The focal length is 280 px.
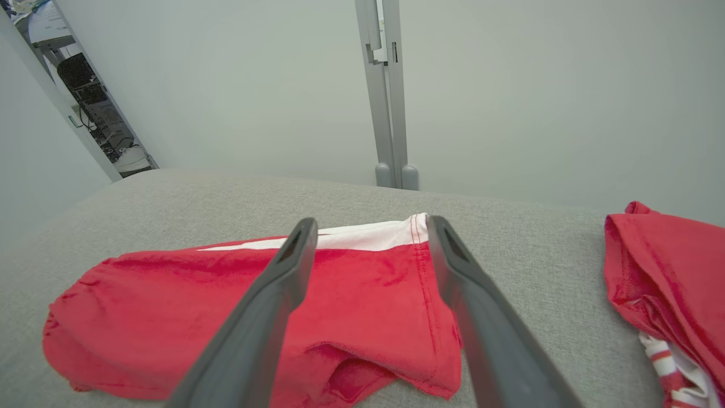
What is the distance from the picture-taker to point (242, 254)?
0.24m

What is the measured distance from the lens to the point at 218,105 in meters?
0.81

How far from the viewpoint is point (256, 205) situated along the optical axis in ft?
1.27

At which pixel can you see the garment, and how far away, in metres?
[189,310], 0.218 metres

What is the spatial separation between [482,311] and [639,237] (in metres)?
0.25

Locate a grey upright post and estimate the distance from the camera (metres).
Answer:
(378, 98), 0.608 metres

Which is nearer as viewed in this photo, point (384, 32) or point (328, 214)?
point (328, 214)

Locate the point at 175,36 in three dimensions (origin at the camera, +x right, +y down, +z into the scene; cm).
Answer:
(-48.8, -43.6, 71.3)

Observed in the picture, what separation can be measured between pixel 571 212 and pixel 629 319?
14.4 centimetres

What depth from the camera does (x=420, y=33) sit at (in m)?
0.50

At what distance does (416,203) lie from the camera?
0.35m

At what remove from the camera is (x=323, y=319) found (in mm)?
213

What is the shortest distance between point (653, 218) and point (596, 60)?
1.079 ft

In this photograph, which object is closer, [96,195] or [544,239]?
[544,239]

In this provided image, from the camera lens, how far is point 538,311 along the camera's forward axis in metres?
0.21

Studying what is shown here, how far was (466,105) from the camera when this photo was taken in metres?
0.55

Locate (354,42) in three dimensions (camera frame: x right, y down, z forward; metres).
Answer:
(-0.014, -0.322, 0.557)

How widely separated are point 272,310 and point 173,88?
3.319 ft
